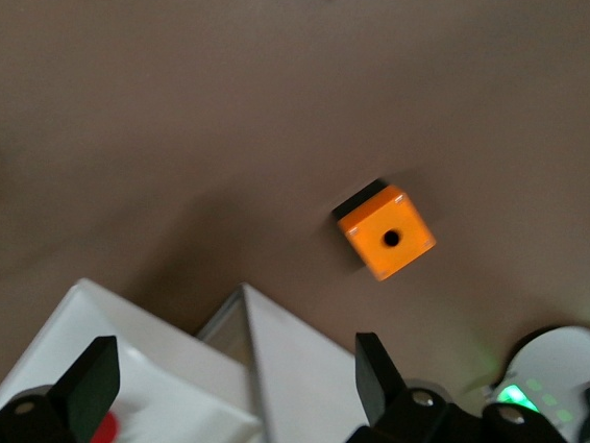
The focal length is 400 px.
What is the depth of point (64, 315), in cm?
29.6
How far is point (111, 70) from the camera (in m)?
0.415
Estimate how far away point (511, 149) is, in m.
0.489
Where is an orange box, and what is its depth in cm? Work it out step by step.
Position in the image: (380, 221)
Edge pixels: (360, 192), (408, 262)
Span in pixels = sqrt((408 - 360)^2 + (262 - 192)^2) = 85 px
True span ≈ 9.7 cm
Distance from the camera = focal length * true span / span in pixels = 400 * 9.7 / 85 = 45.6 cm
